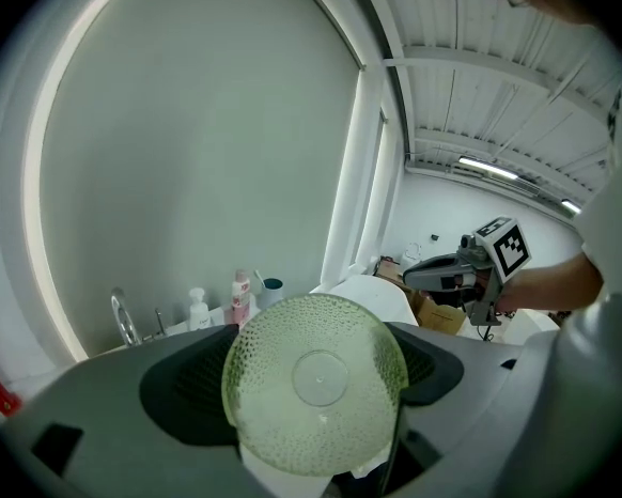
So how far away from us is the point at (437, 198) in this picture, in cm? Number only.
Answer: 317.9
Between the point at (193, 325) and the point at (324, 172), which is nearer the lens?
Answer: point at (193, 325)
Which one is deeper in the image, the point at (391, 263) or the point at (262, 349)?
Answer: point at (391, 263)
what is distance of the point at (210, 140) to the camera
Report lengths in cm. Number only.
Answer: 40.6
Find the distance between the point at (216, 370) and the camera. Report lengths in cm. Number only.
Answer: 6.7
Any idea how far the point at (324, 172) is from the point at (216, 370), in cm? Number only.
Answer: 111.2
